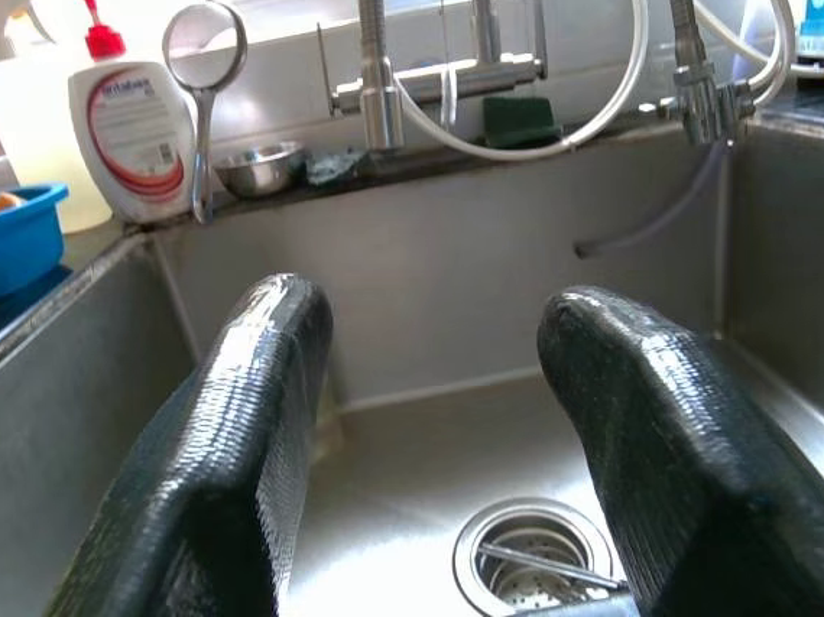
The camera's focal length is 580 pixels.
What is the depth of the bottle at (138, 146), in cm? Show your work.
Actual size ≈ 16.4 cm
Edges: (105, 24), (158, 218)
Size in pixels = sqrt((158 - 105)^2 + (218 - 24)^2) = 201 px
Depth = focal length * actual size / size in pixels = 580 * 16.4 / 201 = 47.3 cm
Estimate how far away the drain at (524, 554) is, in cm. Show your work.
Actual size ≈ 10.9 cm
Edges: (454, 568), (603, 540)
Size in pixels = sqrt((603 - 454)^2 + (568 - 540)^2) = 152 px
Depth = focal length * actual size / size in pixels = 580 * 10.9 / 152 = 41.6 cm
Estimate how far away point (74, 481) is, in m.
0.337
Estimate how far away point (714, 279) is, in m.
0.568
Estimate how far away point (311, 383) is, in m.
0.083
